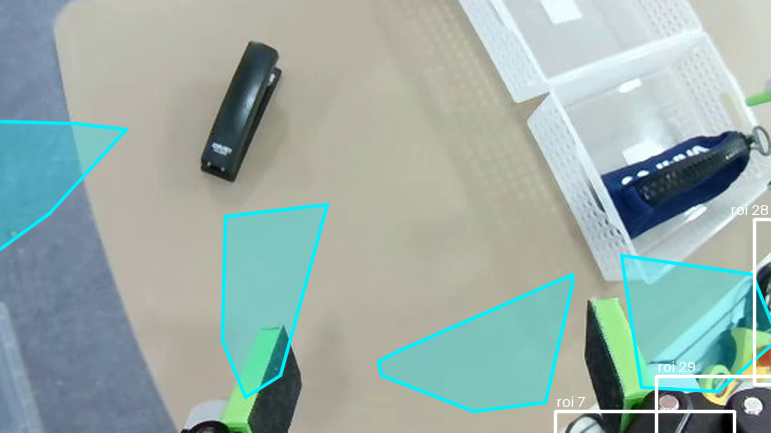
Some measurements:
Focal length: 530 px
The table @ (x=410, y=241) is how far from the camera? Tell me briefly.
Close to 49.0 centimeters.
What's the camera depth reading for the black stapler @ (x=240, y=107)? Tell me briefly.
Estimated at 43.1 centimeters.
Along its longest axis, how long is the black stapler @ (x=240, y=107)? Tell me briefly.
around 12.0 centimeters
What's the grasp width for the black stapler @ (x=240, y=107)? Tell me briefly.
3.6 centimeters
